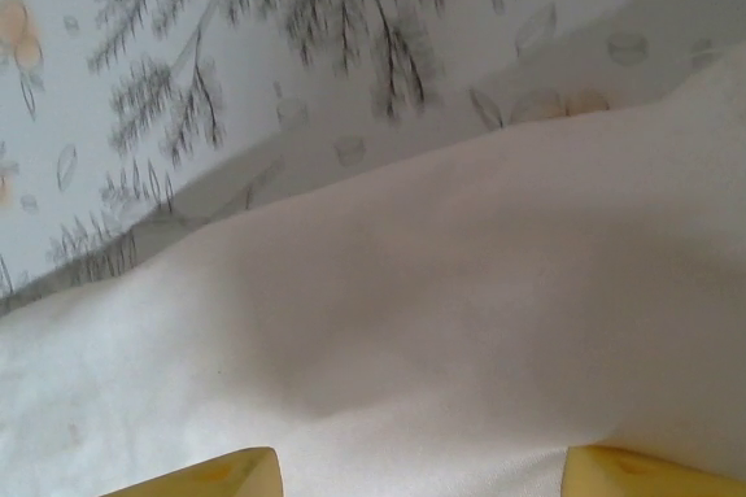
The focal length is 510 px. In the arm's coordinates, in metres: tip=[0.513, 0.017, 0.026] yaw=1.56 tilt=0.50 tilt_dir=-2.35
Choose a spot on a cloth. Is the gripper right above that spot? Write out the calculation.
Cloth: pixel (483, 305)
Spot straight below the gripper: (448, 439)
Offset right in the picture ≈ 0.008 m
Offset up in the picture ≈ 0.028 m
Picture right, in the arm's axes = (cos(yaw), sin(yaw)) = (cos(1.56), sin(1.56)) = (0.011, 1.000)
Picture up, in the arm's axes = (-sin(yaw), cos(yaw)) = (-1.000, 0.011)
Move = offset right × picture right + offset up × picture up = 0.008 × (0.011, 1.000) + 0.028 × (-1.000, 0.011) = (-0.028, 0.008) m
New position = tip + move = (0.513, 0.017) + (-0.028, 0.008) = (0.485, 0.025) m
Distance to move = √((-0.028)² + 0.008²) = 0.029 m
Lined up (within 0.02 m)? 0.029 ≥ 0.02, so no
